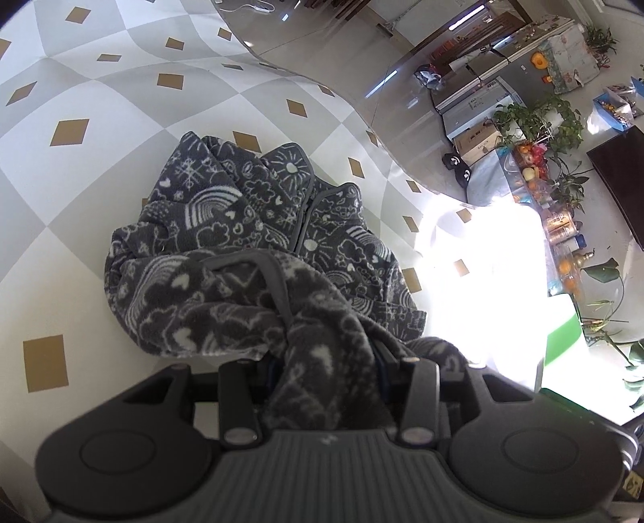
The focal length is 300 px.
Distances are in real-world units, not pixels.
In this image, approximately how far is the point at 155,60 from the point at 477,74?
9.108ft

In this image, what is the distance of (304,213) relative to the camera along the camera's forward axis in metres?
0.369

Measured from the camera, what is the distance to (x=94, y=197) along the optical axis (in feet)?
0.732

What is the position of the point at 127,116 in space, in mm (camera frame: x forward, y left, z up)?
(267, 246, 197)

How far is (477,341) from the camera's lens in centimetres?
58.0

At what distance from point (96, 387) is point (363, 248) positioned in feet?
1.171

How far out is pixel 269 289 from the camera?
0.437ft

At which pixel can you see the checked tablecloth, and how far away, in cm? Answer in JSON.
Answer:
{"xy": [101, 101], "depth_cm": 24.5}

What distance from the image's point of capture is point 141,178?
0.263 m

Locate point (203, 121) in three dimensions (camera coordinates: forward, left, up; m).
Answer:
(0.349, 0.172, 0.215)

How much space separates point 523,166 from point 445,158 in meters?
0.543

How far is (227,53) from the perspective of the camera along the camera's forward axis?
1.789 feet

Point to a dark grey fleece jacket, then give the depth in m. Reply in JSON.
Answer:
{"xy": [250, 225], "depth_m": 0.304}

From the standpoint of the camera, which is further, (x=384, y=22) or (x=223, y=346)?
(x=384, y=22)

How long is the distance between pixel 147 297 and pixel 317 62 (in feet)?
5.507

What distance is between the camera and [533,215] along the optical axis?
2.063 feet

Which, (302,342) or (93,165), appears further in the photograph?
(93,165)

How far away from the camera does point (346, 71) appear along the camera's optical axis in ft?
5.027
